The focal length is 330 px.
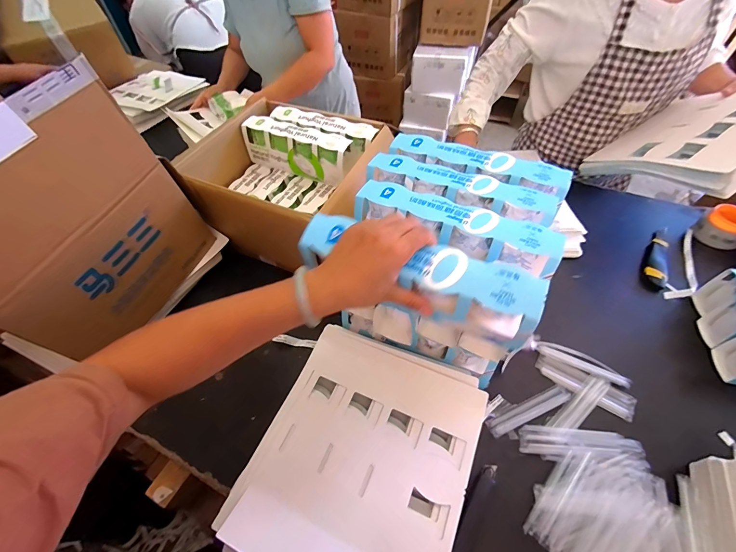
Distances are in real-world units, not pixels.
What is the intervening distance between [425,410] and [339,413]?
13.1cm

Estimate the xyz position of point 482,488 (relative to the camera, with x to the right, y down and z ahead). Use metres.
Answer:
(0.169, 0.314, 0.488)

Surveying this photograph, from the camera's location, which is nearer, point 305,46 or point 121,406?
point 121,406

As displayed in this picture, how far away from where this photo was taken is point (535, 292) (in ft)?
1.072

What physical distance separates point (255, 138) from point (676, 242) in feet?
3.223

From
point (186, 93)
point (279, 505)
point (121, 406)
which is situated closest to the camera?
point (121, 406)

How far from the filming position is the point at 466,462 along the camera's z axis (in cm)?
46.0

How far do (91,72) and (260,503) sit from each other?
24.04 inches

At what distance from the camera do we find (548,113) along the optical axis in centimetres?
83.9

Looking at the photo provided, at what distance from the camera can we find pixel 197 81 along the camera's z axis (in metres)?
1.193

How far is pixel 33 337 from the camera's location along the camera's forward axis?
1.537 feet

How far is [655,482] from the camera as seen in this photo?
46.6 centimetres

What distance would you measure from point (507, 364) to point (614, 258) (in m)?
0.382

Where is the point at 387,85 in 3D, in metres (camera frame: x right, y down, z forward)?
(0.095, -0.904, 1.565)

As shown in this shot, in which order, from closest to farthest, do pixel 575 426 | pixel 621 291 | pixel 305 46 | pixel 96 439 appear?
pixel 96 439
pixel 575 426
pixel 621 291
pixel 305 46

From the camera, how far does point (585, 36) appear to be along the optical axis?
68.5cm

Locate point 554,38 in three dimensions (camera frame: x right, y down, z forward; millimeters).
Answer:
(403, -513, 715)

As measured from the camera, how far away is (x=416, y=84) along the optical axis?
1.506 metres

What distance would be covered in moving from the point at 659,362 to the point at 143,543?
5.092 ft

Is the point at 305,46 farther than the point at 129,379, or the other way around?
the point at 305,46

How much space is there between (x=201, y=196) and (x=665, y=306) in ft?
3.145

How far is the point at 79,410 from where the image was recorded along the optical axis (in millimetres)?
257
